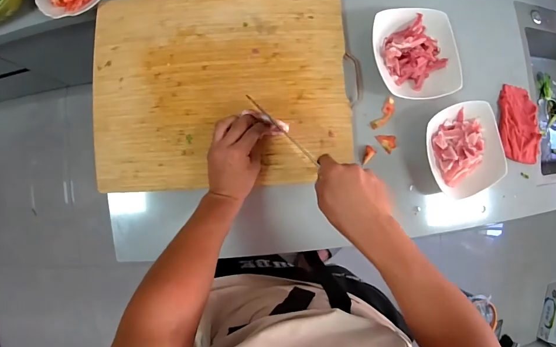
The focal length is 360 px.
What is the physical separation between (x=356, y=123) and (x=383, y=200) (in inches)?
8.55

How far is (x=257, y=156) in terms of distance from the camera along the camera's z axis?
56.8cm

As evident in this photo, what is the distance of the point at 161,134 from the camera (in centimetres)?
58.9

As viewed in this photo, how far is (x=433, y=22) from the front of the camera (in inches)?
23.17

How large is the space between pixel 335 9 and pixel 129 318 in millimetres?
583

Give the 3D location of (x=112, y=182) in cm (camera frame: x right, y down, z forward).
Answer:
(-29.4, 1.6, 59.2)

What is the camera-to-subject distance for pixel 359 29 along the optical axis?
630 mm

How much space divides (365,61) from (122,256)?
1.871 ft

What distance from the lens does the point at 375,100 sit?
2.052ft

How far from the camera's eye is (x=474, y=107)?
0.606m

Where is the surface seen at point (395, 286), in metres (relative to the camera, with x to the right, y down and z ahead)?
(0.141, 0.136, 0.402)

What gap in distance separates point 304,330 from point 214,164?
28.6 centimetres

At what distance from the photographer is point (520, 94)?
647 mm

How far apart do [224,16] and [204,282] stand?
44.1 cm

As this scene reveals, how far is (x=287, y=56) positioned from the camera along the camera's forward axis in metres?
0.598

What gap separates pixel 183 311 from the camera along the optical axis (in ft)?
1.199

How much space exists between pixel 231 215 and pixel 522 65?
70.7 centimetres

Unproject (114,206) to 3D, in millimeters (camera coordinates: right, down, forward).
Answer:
(-985, 200, 2010)
